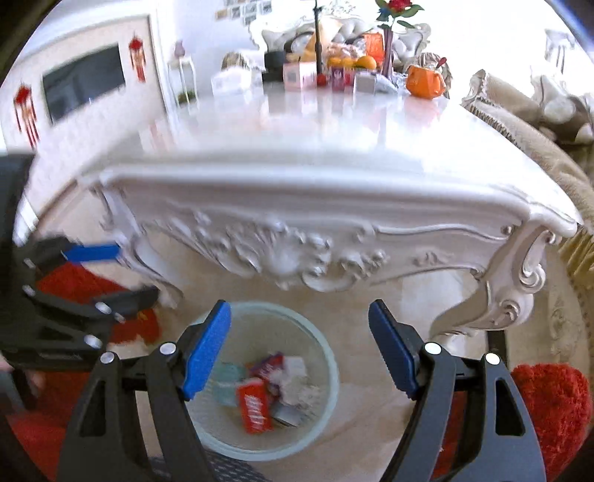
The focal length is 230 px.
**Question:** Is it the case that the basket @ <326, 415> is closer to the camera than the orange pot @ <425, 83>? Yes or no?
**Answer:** Yes

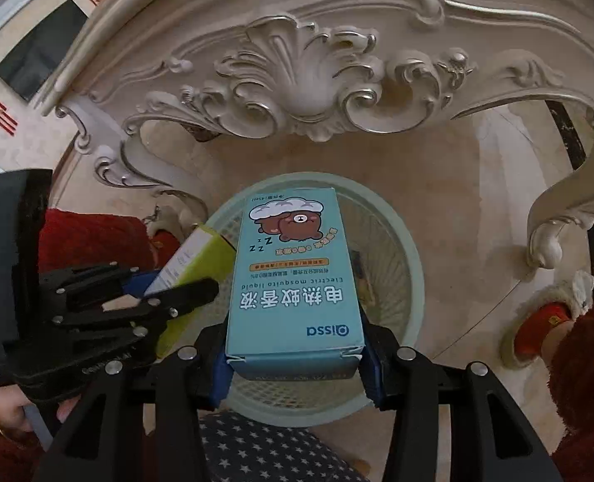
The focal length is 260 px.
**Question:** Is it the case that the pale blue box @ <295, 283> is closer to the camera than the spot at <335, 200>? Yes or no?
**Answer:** Yes

